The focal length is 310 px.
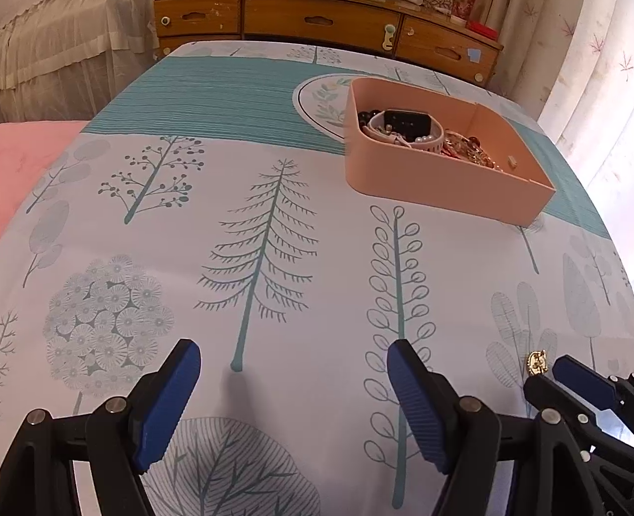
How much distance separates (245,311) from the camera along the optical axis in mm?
158

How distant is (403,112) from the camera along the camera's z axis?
0.793 feet

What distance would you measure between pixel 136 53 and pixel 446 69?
1.122 m

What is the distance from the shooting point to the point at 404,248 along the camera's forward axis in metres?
0.197

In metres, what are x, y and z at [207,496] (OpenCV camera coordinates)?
(-0.047, 0.109, 0.101)

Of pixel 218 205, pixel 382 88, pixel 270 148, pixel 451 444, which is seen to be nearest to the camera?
pixel 451 444

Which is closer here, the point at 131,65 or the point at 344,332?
the point at 344,332

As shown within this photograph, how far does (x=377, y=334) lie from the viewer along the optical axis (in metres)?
0.160

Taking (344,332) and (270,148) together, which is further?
(270,148)

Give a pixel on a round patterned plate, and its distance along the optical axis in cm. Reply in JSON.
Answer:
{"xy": [320, 100], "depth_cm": 30.5}

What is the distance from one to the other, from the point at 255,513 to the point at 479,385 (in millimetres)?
137

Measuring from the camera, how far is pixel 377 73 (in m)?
0.386

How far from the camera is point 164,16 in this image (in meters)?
0.712

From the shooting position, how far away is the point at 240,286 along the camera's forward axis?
0.545 ft

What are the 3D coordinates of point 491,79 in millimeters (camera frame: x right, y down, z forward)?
(625, -618, 804)

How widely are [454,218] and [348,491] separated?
0.200m

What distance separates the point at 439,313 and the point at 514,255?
0.330 ft

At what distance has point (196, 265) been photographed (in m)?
0.170
